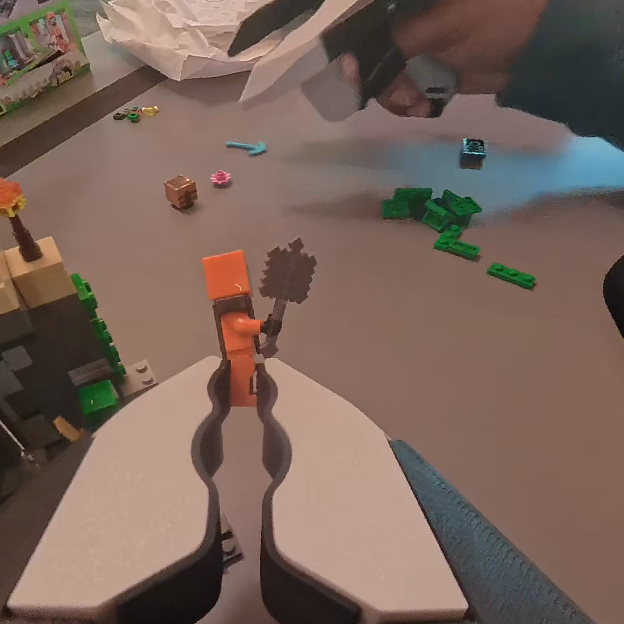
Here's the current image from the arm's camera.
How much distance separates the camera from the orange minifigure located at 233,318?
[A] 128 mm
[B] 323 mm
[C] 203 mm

A

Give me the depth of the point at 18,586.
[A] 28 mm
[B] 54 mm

B

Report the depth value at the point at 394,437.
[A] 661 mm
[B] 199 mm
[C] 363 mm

B

